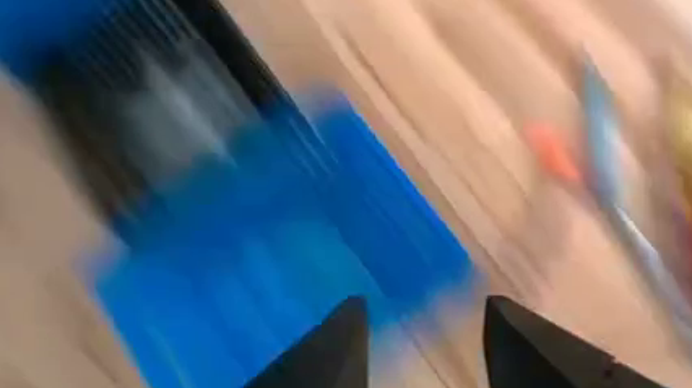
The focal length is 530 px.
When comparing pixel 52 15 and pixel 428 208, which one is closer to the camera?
pixel 428 208

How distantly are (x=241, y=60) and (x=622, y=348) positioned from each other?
27.8 cm

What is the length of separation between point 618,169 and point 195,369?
0.819ft

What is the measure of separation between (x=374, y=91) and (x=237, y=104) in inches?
3.30

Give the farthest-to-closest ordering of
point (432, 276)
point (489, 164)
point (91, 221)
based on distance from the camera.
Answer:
point (91, 221) > point (489, 164) > point (432, 276)

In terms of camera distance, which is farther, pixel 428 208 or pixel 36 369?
pixel 36 369

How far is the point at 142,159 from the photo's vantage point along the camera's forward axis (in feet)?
1.088

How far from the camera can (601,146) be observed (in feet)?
0.966

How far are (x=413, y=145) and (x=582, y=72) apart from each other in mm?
111

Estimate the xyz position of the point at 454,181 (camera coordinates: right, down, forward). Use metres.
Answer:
(0.063, -0.007, 0.304)

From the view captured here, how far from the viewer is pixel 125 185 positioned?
1.077 ft

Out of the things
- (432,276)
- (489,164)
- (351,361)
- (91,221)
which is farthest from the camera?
(91,221)

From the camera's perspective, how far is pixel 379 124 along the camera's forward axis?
319 mm

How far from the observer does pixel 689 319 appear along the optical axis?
266 mm

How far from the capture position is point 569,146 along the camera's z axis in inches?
11.80

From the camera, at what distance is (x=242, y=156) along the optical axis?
10.97 inches

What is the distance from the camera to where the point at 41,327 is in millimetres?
314

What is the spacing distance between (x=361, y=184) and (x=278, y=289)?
65 millimetres

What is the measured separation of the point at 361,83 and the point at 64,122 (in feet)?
0.617

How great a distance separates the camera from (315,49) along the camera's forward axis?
0.338m

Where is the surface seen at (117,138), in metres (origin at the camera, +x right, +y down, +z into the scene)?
(-0.140, -0.033, 0.337)

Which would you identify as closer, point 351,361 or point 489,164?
point 351,361

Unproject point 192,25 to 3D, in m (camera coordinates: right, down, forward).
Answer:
(-0.096, -0.106, 0.348)
